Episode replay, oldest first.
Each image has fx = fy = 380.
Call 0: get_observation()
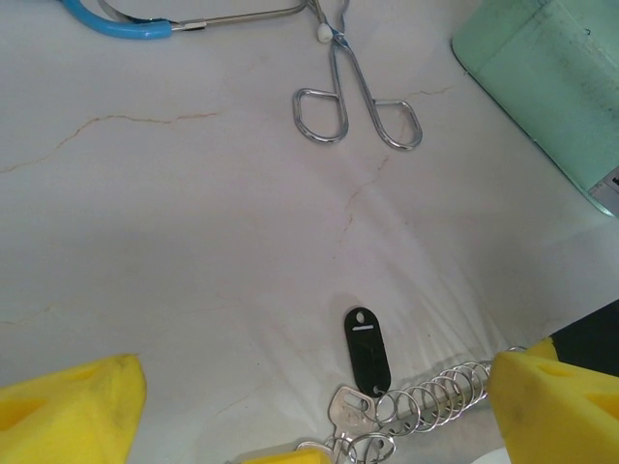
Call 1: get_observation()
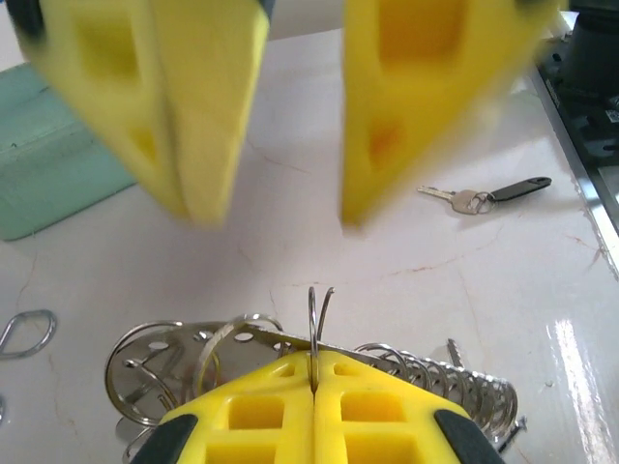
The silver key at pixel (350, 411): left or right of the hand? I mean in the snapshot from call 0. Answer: right
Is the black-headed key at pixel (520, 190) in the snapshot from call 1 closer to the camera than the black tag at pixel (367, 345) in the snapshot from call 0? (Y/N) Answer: N
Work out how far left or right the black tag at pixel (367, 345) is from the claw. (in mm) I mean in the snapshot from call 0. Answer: right 30mm
